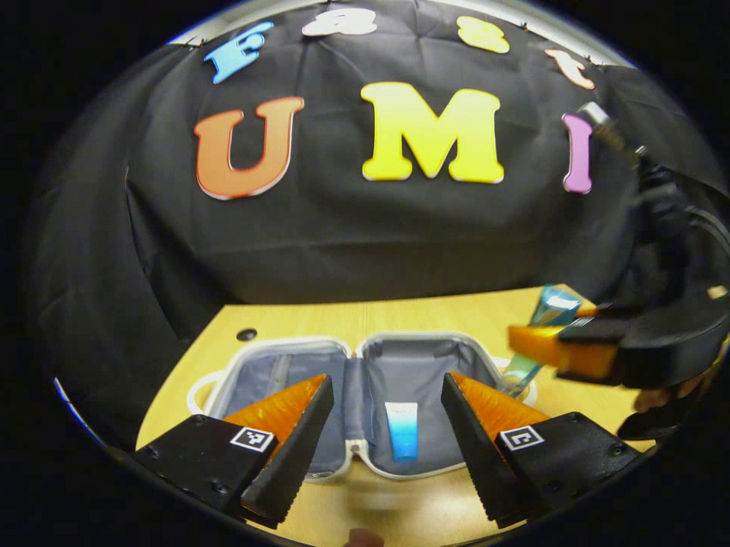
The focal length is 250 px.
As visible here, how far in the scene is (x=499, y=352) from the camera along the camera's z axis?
0.41 metres

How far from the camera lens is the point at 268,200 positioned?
0.50 m

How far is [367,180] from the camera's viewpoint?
0.49 m

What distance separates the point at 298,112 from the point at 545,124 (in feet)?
2.10

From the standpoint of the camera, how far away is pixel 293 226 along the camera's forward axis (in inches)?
20.63

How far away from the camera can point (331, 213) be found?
1.683ft

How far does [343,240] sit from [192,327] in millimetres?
589

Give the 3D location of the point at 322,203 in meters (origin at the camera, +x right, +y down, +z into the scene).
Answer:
(-0.097, -0.173, 0.505)

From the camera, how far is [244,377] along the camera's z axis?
31.0cm

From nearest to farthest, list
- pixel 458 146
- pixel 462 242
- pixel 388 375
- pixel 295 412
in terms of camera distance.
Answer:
1. pixel 295 412
2. pixel 388 375
3. pixel 458 146
4. pixel 462 242

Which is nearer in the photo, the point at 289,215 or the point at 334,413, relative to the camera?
the point at 334,413

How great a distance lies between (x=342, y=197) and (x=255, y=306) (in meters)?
0.39

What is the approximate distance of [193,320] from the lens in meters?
0.61

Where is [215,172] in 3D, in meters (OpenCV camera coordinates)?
(-0.380, -0.280, 0.465)

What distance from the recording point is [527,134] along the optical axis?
16.11 inches

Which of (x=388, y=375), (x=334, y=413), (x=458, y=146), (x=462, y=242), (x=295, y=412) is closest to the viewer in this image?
(x=295, y=412)

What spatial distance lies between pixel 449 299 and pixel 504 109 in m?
0.61

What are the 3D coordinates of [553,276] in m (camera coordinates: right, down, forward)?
(0.570, 0.008, 0.568)

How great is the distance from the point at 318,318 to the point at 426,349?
0.894 ft

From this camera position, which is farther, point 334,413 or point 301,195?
point 301,195

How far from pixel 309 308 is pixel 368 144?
0.46 meters

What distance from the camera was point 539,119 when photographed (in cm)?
38.3

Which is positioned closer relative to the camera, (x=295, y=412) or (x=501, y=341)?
(x=295, y=412)
